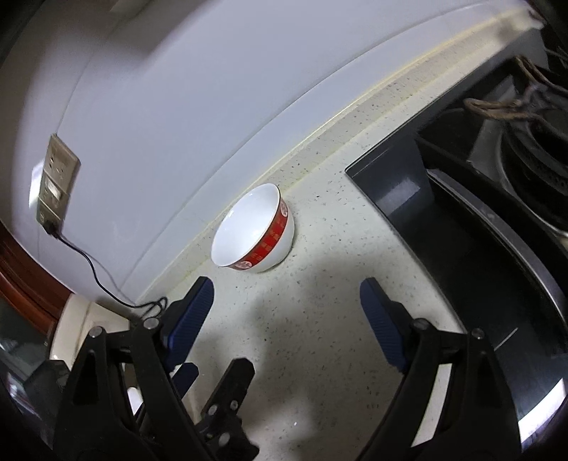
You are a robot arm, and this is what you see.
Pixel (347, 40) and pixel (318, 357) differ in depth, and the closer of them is pixel (318, 357).
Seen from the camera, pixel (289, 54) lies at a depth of 23cm.
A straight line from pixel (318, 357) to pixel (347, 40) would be 38cm long.
